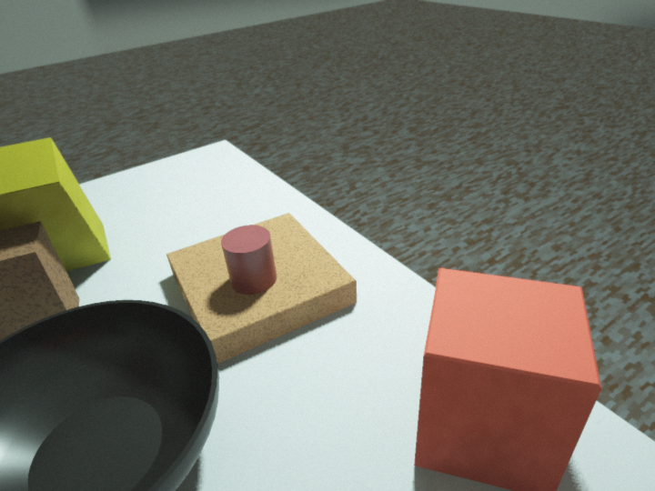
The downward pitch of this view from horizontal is 36 degrees.
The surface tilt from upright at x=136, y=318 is 17 degrees.
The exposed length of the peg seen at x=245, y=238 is 0.030m.
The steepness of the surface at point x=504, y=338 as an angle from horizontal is 0 degrees.
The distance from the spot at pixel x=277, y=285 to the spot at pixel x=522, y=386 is 0.153m.
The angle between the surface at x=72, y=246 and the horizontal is 60 degrees.
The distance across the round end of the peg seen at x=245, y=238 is 0.027m.
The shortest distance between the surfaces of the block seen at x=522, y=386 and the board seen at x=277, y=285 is 0.066m.
